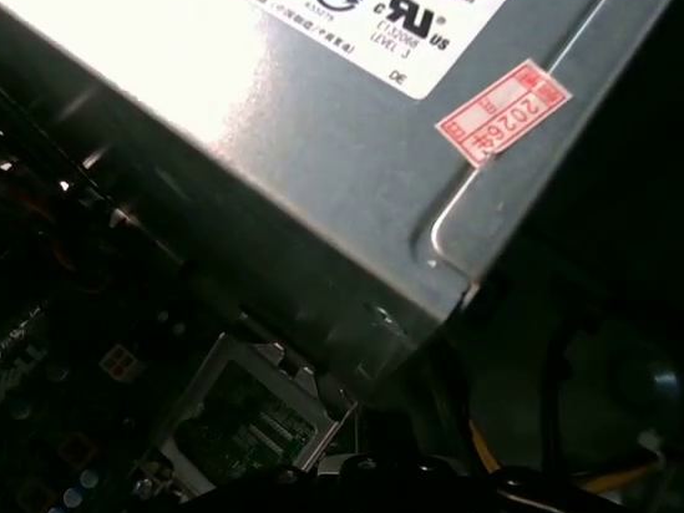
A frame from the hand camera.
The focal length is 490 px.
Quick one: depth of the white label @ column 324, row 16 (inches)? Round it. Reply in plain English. 2 inches.
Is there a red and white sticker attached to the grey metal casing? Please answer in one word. Yes
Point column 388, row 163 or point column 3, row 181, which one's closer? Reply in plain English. Point column 388, row 163 is nearer.
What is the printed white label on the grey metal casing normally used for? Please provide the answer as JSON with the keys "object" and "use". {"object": "printed white label", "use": "showing product information and certification marks"}
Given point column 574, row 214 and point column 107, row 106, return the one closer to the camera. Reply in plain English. I'd say point column 107, row 106.
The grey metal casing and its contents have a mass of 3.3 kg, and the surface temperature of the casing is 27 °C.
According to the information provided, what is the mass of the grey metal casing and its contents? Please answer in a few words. 3.3 kg
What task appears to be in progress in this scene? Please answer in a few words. Inspecting or servicing a computer's interior
